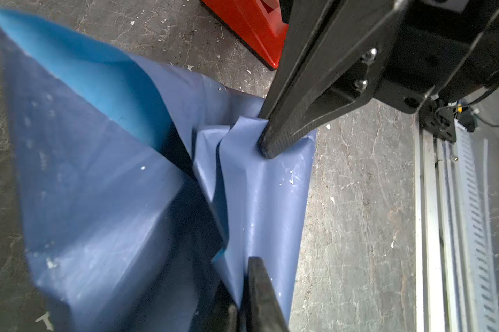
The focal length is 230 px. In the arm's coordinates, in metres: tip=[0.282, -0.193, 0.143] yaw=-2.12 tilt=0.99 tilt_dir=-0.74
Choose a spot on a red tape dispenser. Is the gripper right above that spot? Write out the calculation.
Red tape dispenser: pixel (237, 13)
Where the gripper would land: (244, 276)
Error right in the image ≈ 0.018 m, after correcting for the viewing angle (in raw pixels, the point is left of the landing spot)
Error up in the image ≈ 0.297 m
Image right, in the arm's axes = (cos(yaw), sin(yaw)) = (cos(-2.12), sin(-2.12)) = (-0.522, -0.853)
Image up, in the arm's axes = (-sin(yaw), cos(yaw)) = (0.853, -0.522)
Move = error right · image right + error up · image up = 0.018 · (-0.522, -0.853) + 0.297 · (0.853, -0.522) = (0.244, -0.170) m
Target = tip + move = (0.282, -0.193) + (0.244, -0.170) = (0.526, -0.363) m
Length of the move = √(0.244² + (-0.170)²) = 0.297 m
Lined up (within 0.02 m)? 0.297 ≥ 0.02, so no
